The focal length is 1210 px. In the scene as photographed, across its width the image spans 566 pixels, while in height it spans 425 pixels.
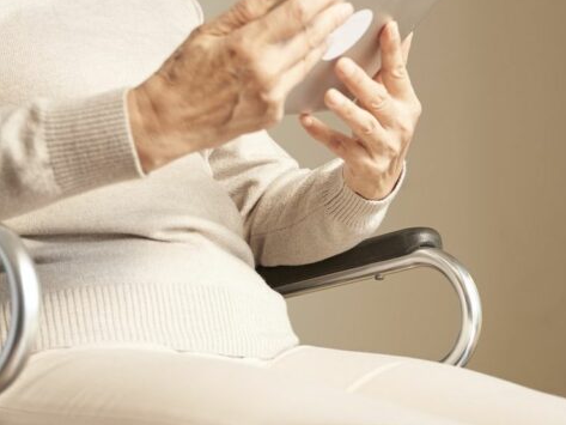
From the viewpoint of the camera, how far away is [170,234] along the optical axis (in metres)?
1.25

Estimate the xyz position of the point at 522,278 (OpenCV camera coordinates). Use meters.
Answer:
(0.56, 0.15, 2.79)

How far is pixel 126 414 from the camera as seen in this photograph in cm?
97

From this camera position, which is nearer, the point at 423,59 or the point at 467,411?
the point at 467,411

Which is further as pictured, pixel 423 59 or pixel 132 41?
pixel 423 59

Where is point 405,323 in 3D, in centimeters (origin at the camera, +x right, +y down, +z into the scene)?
(29, 26, 285)

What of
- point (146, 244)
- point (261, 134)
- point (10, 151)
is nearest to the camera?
point (10, 151)

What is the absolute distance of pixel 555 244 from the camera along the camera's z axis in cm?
279

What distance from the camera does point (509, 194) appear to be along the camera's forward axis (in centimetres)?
281

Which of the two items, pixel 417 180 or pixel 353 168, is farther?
pixel 417 180

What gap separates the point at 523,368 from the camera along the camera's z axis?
2.79 meters

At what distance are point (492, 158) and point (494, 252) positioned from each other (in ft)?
0.72

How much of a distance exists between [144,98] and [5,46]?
309 mm

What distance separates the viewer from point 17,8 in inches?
51.5

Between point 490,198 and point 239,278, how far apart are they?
1643mm

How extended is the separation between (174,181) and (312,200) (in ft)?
0.67

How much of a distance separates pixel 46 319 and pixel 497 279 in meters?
1.84

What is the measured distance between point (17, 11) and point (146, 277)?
0.34 m

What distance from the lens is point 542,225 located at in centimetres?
279

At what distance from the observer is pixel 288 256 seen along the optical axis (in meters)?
1.49

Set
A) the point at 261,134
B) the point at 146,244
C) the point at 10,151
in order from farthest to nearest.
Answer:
the point at 261,134 → the point at 146,244 → the point at 10,151

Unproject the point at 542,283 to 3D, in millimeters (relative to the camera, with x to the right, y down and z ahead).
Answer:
(603, 164, 2785)

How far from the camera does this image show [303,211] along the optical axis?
1.45 m
